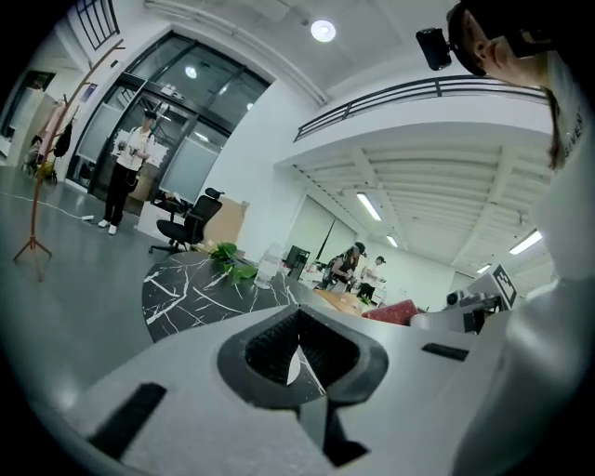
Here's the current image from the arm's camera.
How much more distant from the viewpoint is point x=212, y=141 than the table at x=201, y=284, in centimetres?
211 centimeters
For this image, determine the depth of point x=178, y=220. (Unit: centimetres)
190 centimeters
Checking: how far is point x=265, y=204 from my camera right now, in centimetres?
330 centimeters
depth from camera for point x=214, y=204
(Unit: centimetres)
182 centimeters
Point x=254, y=160 is how far from the camera, in centimetres?
288 centimeters
I'm checking: point x=317, y=228 further than 300 centimeters from the camera? Return a boolean.
true
